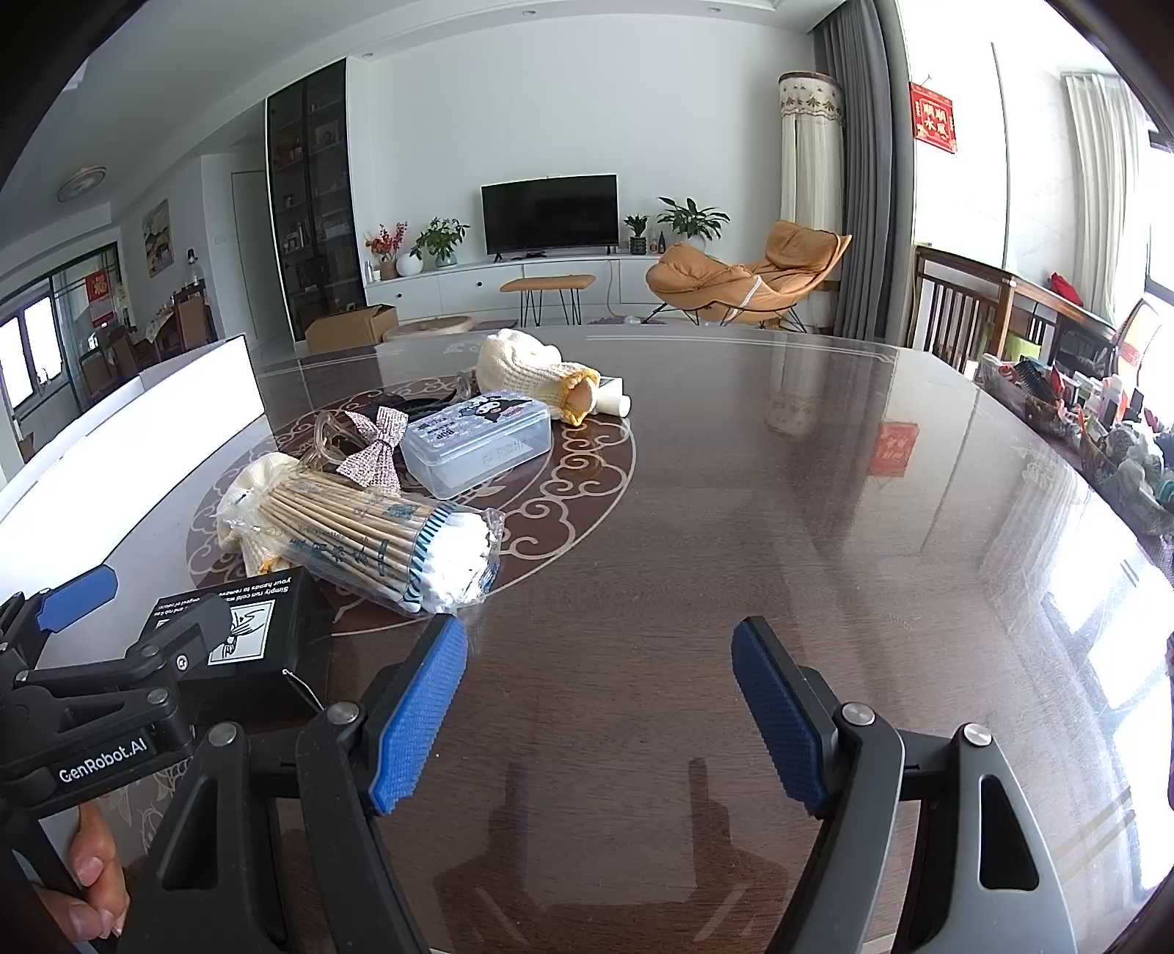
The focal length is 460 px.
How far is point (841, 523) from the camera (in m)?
0.238
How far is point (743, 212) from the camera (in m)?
2.361
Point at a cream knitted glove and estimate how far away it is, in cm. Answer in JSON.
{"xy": [515, 362], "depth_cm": 31.8}
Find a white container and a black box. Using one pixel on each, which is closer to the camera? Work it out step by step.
White container: at (470, 442), depth ≈ 26.2 cm
Black box: at (263, 680), depth ≈ 12.7 cm
Comparison: 12.7 < 26.2
Closer to the camera: black box
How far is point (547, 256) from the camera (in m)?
2.615
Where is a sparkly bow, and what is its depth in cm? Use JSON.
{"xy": [373, 465], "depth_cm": 23.0}
